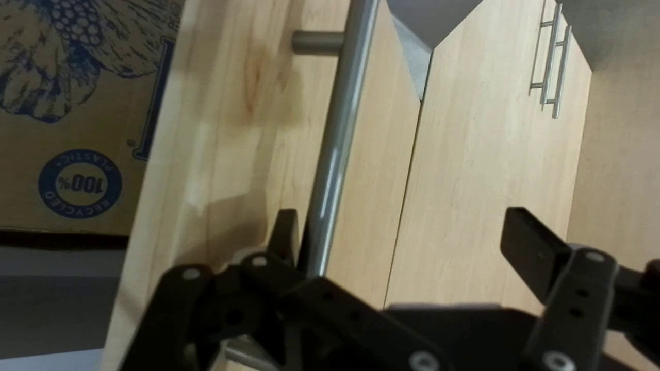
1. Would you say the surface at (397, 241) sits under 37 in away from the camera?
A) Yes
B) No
A
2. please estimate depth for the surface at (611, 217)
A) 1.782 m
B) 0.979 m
B
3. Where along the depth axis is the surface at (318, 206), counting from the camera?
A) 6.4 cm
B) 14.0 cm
B
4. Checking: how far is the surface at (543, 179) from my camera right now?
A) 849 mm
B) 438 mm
A
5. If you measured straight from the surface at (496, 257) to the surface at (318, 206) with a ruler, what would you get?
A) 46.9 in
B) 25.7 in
B
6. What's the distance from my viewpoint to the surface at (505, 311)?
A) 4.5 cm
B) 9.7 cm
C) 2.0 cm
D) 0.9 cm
B
